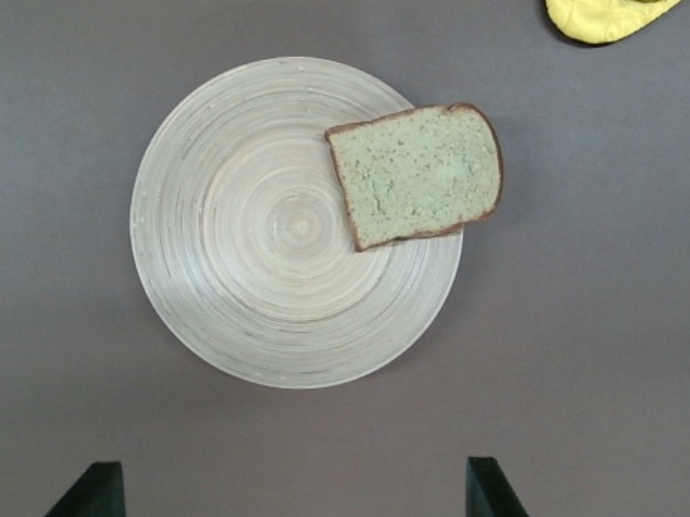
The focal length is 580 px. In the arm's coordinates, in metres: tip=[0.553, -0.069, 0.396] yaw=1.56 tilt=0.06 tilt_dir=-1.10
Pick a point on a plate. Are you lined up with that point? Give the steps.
Plate: pixel (257, 247)
Where the gripper would land: (345, 269)
Offset right in the picture ≈ -0.083 m
Offset up in the picture ≈ 0.022 m
Picture right, in the arm's axes = (cos(yaw), sin(yaw)) = (cos(1.56), sin(1.56)) = (0.011, 1.000)
Picture up, in the arm's axes = (-sin(yaw), cos(yaw)) = (-1.000, 0.011)
Move = offset right × picture right + offset up × picture up = -0.083 × (0.011, 1.000) + 0.022 × (-1.000, 0.011) = (-0.023, -0.083) m
Target = tip + move = (0.553, -0.069) + (-0.023, -0.083) = (0.530, -0.152) m
Length of the move = √((-0.023)² + (-0.083)²) = 0.086 m
Lined up (within 0.02 m)? 0.086 ≥ 0.02, so no
